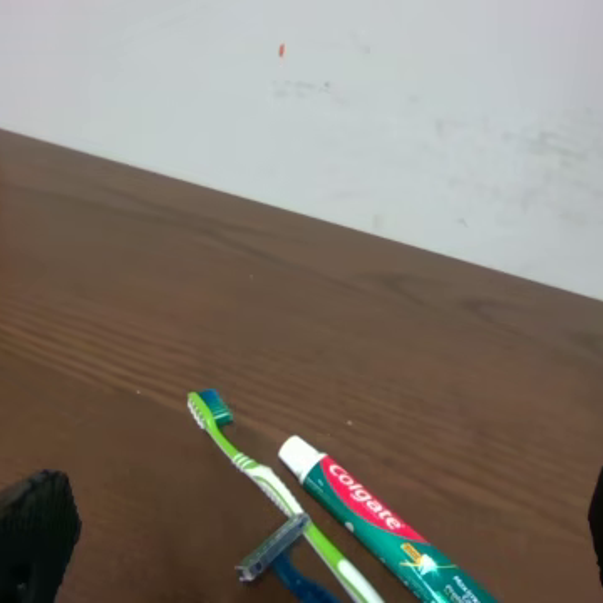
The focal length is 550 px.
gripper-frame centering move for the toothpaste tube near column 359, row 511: Right: 2.0 cm / down: 14.4 cm.
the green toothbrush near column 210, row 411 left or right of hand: Left.
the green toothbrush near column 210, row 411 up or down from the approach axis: Down.
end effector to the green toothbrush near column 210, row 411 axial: 19.4 cm.
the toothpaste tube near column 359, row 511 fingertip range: 19.5 cm.
